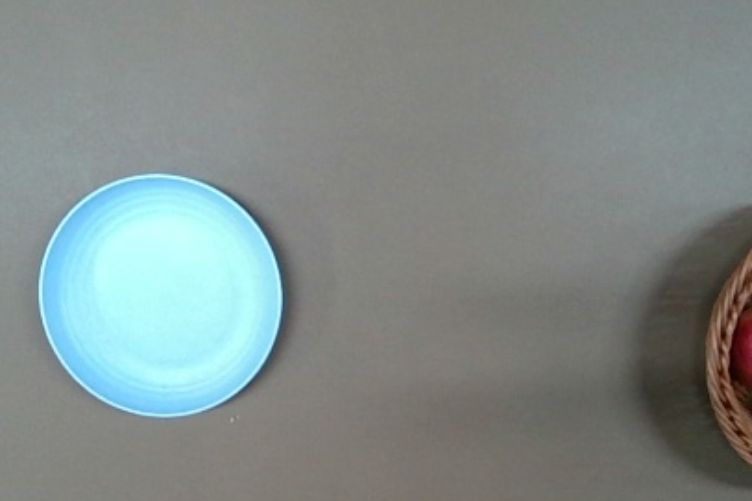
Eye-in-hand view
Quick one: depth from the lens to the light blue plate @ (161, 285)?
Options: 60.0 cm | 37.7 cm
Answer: 60.0 cm
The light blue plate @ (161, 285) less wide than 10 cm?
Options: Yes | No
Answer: No
